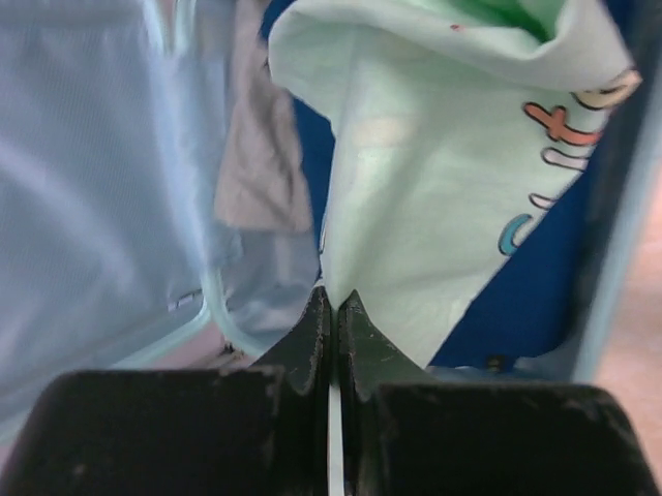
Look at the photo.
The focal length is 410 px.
- Give the pixel coordinates of a mint shirt.
= x=434, y=207
